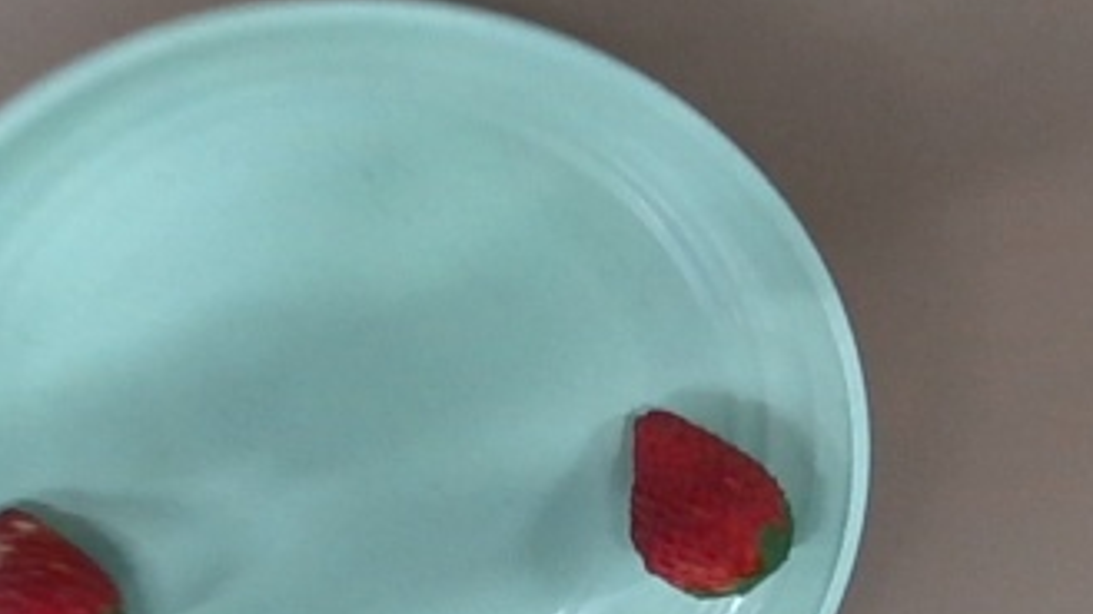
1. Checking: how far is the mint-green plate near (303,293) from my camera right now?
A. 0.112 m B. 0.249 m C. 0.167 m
B
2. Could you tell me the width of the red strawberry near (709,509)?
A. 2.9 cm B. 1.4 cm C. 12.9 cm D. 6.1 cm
A
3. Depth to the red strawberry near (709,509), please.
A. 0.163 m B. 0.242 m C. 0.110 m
B
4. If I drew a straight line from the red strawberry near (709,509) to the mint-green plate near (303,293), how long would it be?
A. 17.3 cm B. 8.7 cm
B
